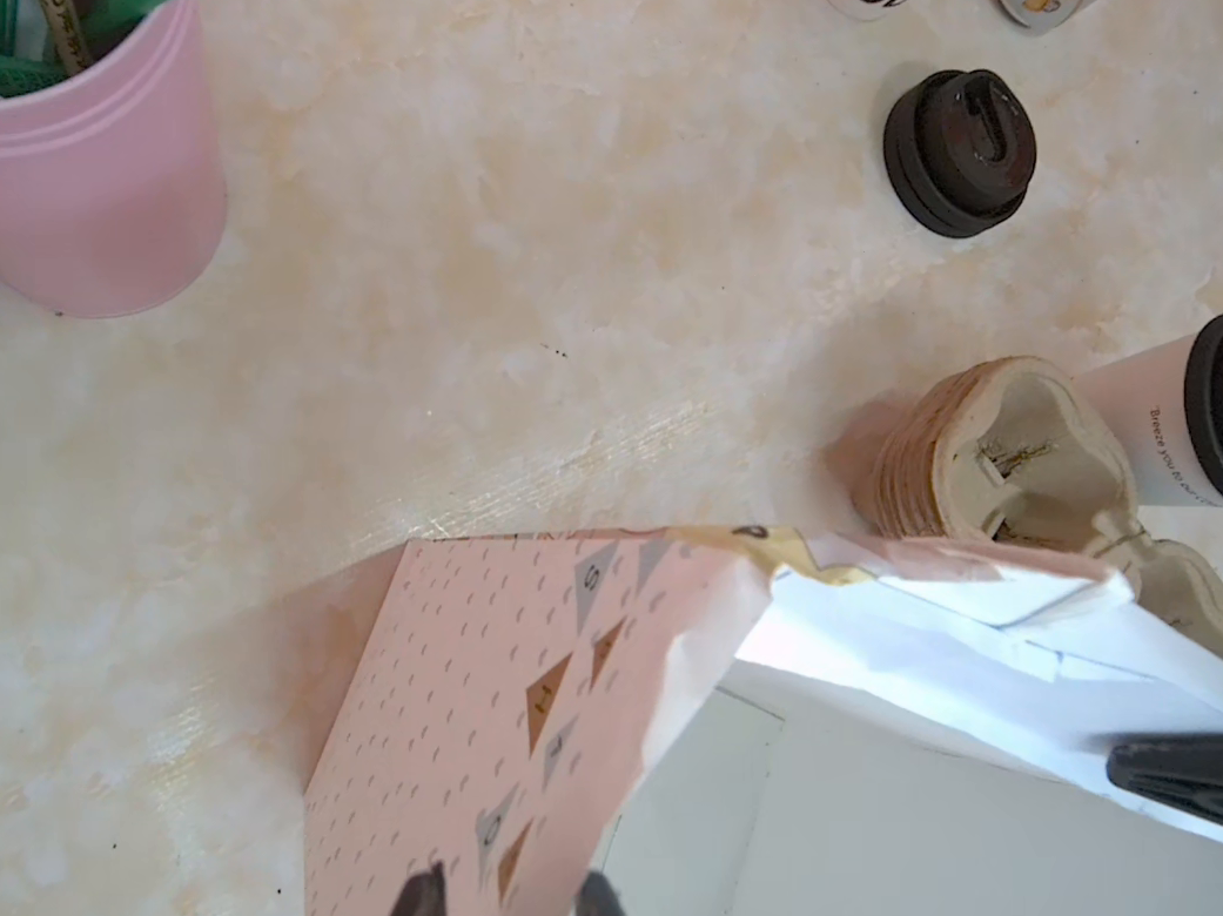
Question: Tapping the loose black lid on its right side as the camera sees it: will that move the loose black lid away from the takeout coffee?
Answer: yes

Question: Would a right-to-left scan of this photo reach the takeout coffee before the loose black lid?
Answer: yes

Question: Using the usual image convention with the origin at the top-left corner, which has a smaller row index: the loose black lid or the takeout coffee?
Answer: the loose black lid

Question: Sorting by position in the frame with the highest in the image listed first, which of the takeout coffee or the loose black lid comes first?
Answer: the loose black lid

